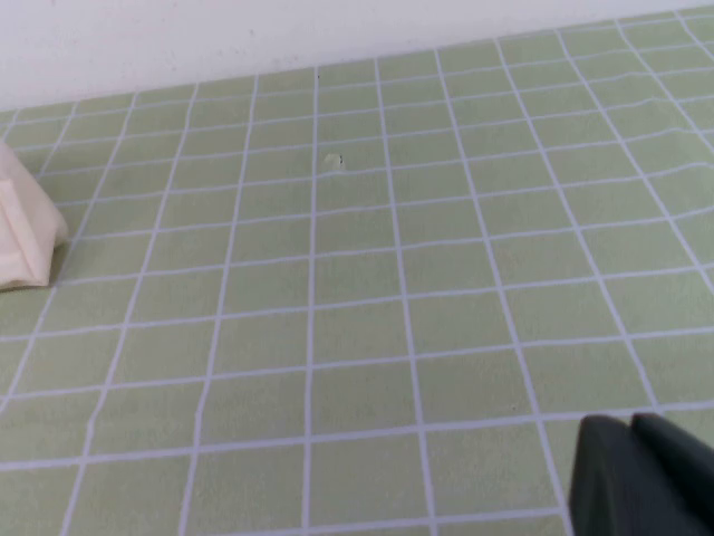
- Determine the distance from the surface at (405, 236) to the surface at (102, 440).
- Approximately 0.191m.
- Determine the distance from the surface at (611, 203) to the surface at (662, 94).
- Approximately 0.137m.
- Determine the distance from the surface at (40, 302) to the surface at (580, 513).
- Approximately 0.326m.
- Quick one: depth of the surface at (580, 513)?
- Approximately 0.112m.
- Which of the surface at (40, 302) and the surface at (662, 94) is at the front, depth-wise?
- The surface at (40, 302).
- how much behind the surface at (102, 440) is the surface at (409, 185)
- Approximately 0.123m.
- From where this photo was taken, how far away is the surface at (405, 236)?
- Approximately 0.384m.
